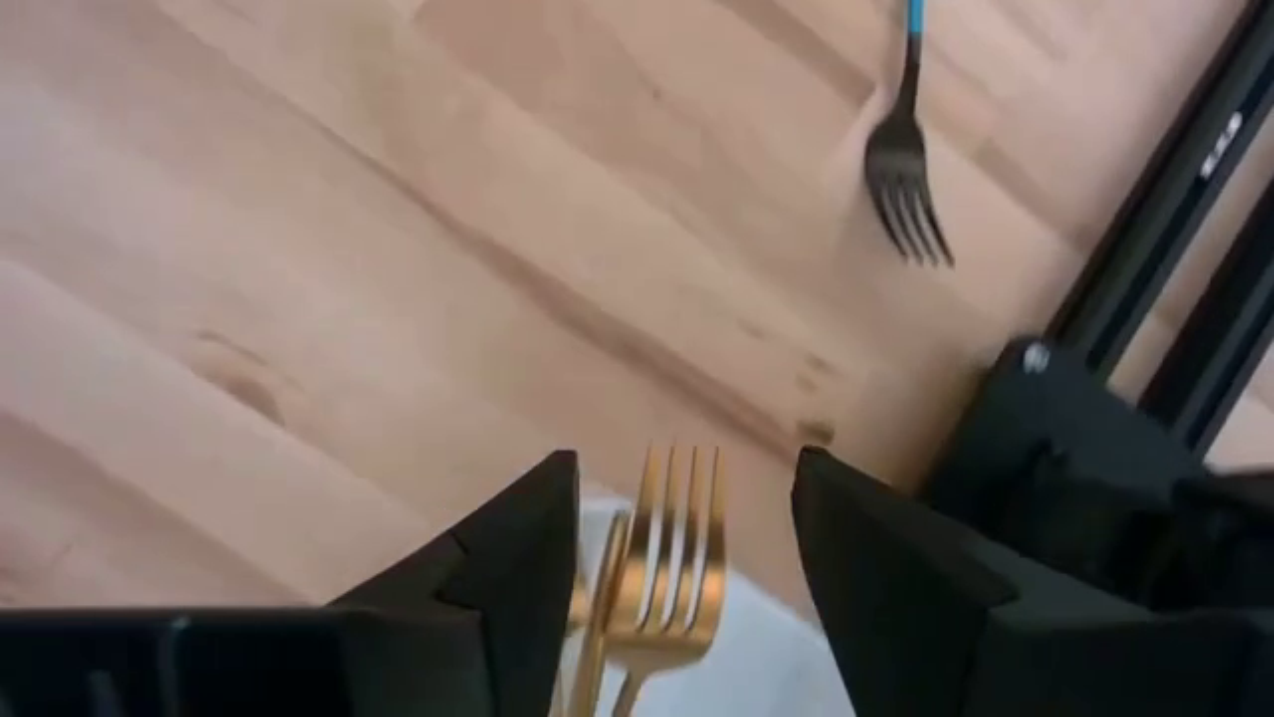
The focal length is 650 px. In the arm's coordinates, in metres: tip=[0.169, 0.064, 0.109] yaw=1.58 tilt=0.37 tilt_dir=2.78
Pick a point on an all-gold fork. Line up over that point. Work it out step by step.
All-gold fork: pixel (667, 538)
Where the gripper would land: (614, 408)
Gap right in the image ≈ 0.005 m
Gap up in the image ≈ -0.025 m
Image right, in the arm's axes = (cos(yaw), sin(yaw)) = (cos(1.58), sin(1.58)) = (-0.009, 1.000)
Image up, in the arm's axes = (-sin(yaw), cos(yaw)) = (-1.000, -0.009)
Move = gap right · image right + gap up · image up = 0.005 · (-0.009, 1.000) + (-0.025) · (-1.000, -0.009) = (0.025, 0.005) m
Goal = tip + move = (0.169, 0.064) + (0.025, 0.005) = (0.194, 0.069) m
Length of the move = √(0.025² + 0.005²) = 0.025 m
Already lined up (within 0.02 m)? 0.025 ≥ 0.02, so no
